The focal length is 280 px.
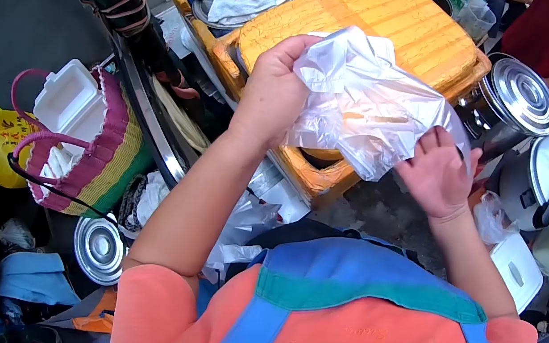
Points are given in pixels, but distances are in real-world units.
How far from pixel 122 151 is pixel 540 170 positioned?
1.18 metres

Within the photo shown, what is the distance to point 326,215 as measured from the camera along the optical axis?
1349mm

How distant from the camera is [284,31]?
53.4 centimetres

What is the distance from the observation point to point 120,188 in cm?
61.9

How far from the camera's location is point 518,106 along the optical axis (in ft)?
1.82

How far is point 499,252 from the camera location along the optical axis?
734mm

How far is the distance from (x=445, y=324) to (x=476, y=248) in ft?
0.54

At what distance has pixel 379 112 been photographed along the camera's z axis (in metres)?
0.25

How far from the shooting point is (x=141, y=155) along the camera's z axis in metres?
0.61

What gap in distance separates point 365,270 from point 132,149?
54.4 cm

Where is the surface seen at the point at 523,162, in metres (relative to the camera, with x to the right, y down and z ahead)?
(0.973, -0.037, 0.756)

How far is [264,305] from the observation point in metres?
0.21

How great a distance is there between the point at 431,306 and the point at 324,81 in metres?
0.23

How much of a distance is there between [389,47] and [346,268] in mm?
396

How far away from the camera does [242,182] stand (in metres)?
0.28

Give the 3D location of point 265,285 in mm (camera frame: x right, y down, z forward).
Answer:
(-11, 102, 233)

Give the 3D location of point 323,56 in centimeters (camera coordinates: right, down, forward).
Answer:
(3.8, -9.6, 21.2)

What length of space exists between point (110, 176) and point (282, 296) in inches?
20.70
